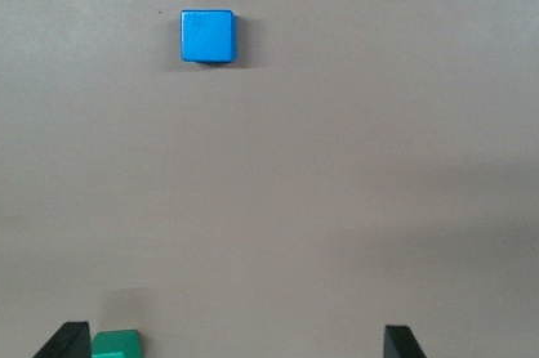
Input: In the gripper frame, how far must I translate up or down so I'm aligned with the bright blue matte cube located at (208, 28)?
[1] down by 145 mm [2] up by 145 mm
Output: [2] up by 145 mm
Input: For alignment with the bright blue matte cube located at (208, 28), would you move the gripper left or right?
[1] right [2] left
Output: [2] left
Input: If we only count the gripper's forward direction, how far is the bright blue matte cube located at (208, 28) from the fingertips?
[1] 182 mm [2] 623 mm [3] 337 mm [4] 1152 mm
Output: [3] 337 mm
